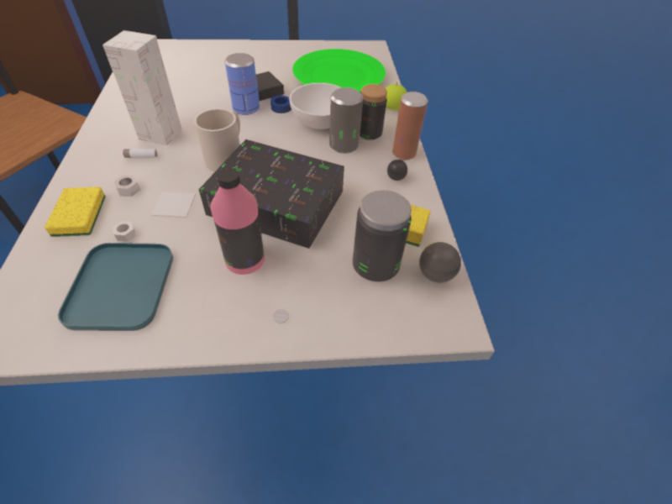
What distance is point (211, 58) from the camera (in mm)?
1182

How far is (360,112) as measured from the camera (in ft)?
2.807

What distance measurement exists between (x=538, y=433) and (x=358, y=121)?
1118 millimetres

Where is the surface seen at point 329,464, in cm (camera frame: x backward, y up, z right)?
(-122.4, -62.7, -1.9)

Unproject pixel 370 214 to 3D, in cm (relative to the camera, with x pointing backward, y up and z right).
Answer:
(-59.6, 5.4, 4.9)

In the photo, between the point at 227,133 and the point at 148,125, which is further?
the point at 148,125

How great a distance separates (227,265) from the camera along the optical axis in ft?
2.248

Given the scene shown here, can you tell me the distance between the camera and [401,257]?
66.1 cm

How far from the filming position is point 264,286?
26.56 inches

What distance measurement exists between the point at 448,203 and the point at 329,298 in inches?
57.65

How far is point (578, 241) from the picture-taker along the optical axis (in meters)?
1.854

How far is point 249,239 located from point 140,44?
0.449 metres

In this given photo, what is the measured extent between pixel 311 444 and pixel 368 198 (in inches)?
36.63

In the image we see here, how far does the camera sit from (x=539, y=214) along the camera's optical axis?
6.428 feet

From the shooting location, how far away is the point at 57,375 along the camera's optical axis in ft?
1.871

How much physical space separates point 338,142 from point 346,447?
35.59 inches

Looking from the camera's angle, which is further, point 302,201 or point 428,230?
point 428,230

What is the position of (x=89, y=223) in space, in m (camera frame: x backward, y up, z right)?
(-0.728, 0.049, -0.432)

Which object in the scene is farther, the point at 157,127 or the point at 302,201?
the point at 157,127

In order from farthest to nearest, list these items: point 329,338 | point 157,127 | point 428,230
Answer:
point 157,127
point 428,230
point 329,338

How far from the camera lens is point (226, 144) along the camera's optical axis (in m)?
0.811

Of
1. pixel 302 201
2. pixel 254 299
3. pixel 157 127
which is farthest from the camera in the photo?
pixel 157 127

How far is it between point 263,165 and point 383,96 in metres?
0.303
